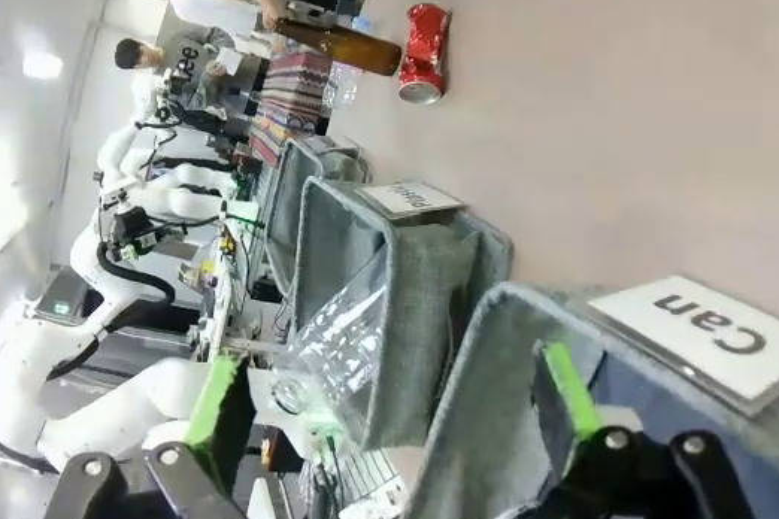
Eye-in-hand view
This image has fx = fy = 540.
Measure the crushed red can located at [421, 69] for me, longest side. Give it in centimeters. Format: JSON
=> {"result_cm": 12.4}
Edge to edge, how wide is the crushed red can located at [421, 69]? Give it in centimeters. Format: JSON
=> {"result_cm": 4.8}
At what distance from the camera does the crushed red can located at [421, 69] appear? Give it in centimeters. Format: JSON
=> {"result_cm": 61.8}
